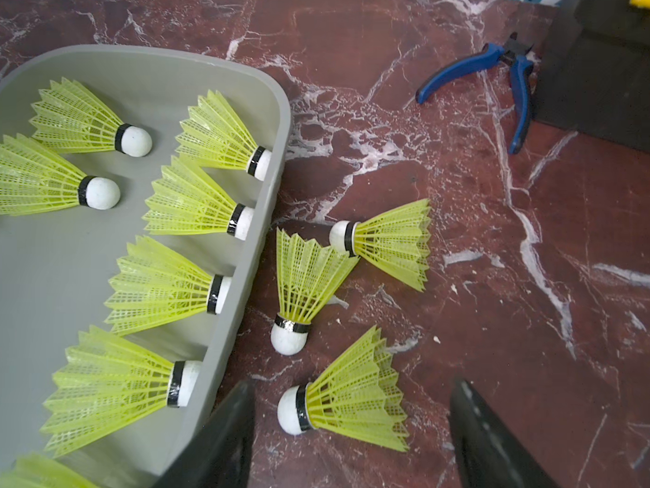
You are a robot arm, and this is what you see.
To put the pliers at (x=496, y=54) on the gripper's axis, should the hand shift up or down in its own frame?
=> up
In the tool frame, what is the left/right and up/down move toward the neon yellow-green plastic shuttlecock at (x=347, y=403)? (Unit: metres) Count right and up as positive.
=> [-0.003, -0.082]
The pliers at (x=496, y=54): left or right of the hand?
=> right
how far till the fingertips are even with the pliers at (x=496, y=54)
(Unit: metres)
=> 0.311
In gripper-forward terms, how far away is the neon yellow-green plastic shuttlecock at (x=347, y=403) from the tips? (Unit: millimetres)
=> 54
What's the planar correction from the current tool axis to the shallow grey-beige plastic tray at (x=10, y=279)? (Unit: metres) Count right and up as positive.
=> [-0.281, -0.069]
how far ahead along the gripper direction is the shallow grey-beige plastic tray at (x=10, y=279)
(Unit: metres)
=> 0.142
